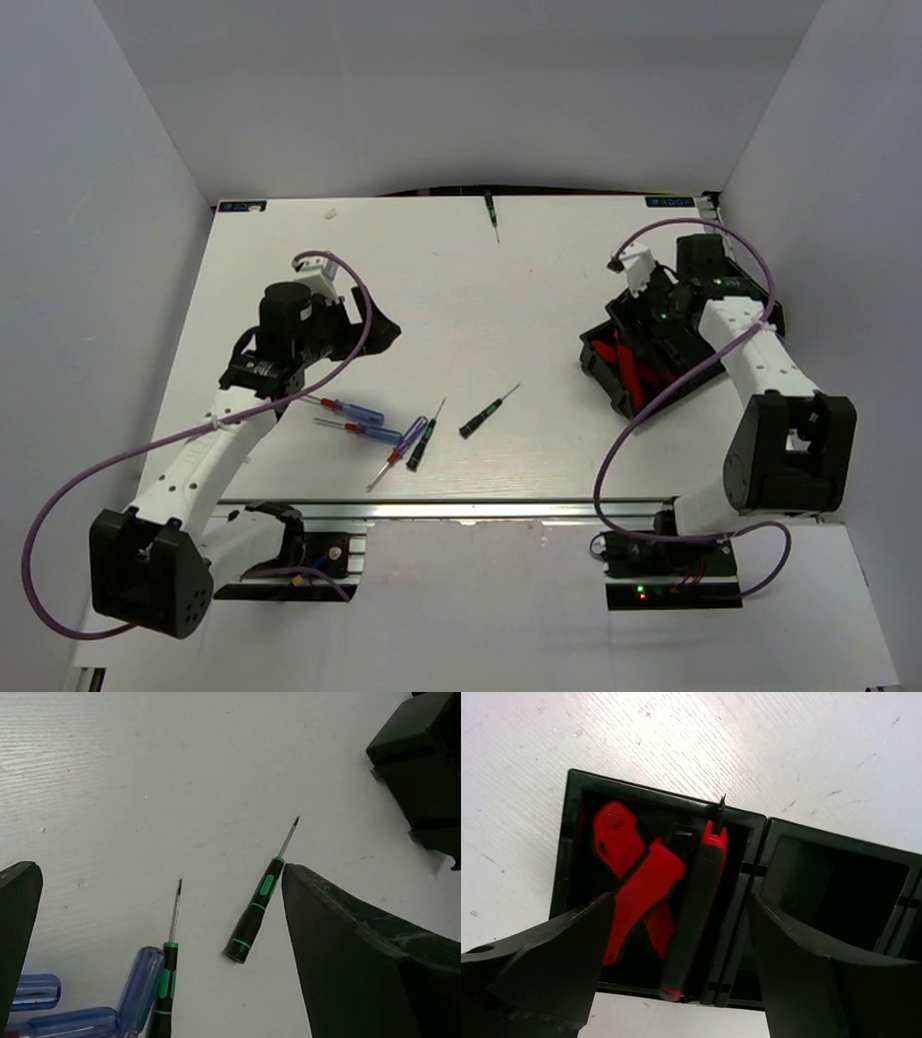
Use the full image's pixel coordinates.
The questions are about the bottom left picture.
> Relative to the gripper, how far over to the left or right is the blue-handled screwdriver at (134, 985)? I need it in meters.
left: 0.024 meters
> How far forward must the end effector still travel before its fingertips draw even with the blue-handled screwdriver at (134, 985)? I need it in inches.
1.2 inches
